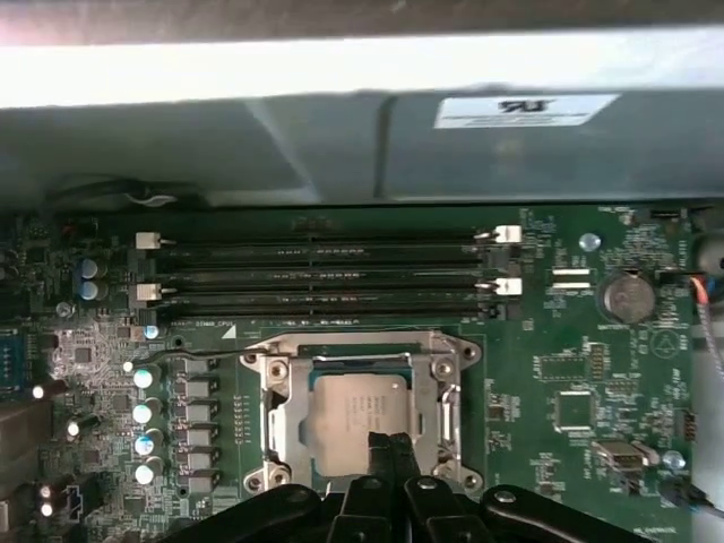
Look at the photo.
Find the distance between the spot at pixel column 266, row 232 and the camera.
193 millimeters.

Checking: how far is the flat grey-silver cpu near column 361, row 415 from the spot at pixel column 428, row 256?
72 millimeters.

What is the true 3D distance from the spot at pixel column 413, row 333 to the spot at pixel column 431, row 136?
107 millimeters.

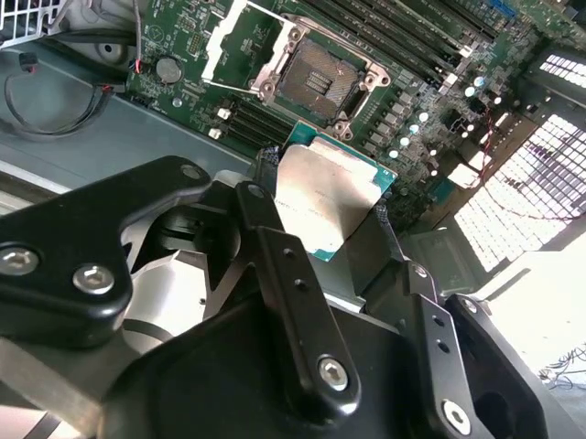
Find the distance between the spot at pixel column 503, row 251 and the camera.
267 millimeters.

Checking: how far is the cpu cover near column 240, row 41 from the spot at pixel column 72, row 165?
157 millimeters.

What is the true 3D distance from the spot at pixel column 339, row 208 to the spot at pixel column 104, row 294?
107 millimeters.

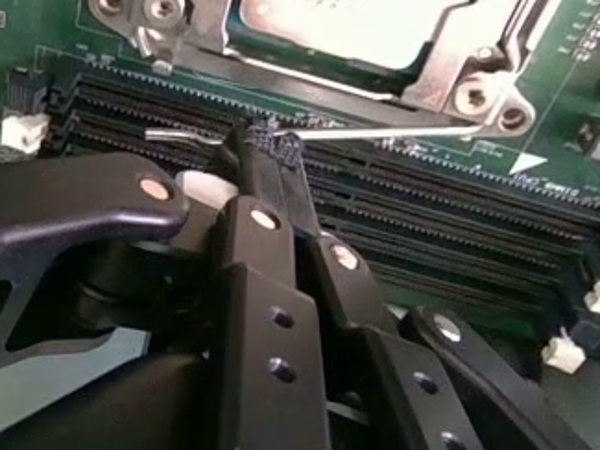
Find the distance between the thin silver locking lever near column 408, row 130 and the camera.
172 millimeters.

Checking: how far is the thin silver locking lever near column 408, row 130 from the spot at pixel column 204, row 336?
93 millimeters.

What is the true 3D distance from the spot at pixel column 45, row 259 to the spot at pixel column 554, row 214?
134 millimeters.

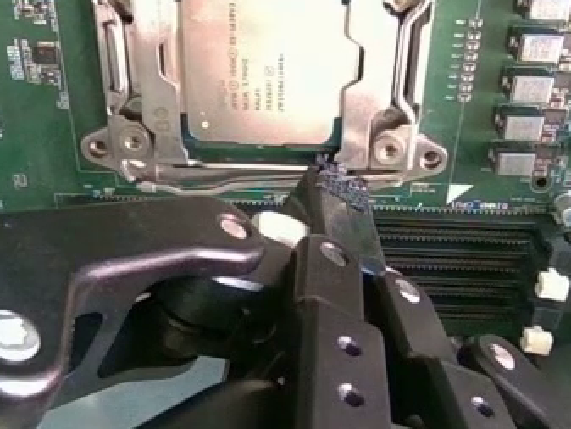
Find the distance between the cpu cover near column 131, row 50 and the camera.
171 millimeters.

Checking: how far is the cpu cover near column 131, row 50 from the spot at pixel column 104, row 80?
12 millimeters.

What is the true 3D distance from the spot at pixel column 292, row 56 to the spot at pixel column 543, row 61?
62 millimeters.

